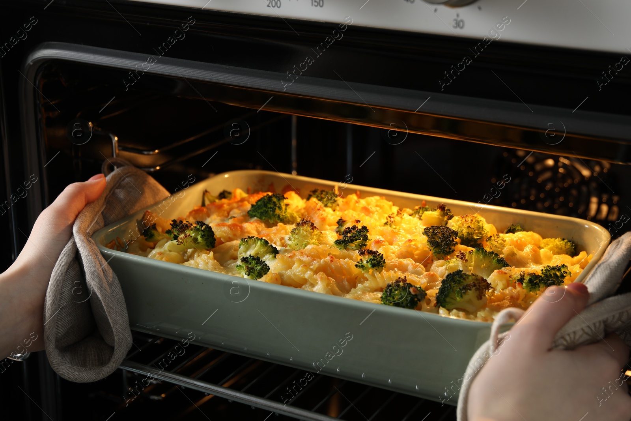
The true width of the charred broccoli seen at [462, 291] is 0.03 metres.
The broccoli floret seen at [544, 277] sits 0.61 metres from the camera.
Along its longest axis, the baked pasta seen at [366, 249] measures 0.34 metres.
Lengthwise, the broccoli floret seen at [544, 277] comes in at around 0.03 metres.
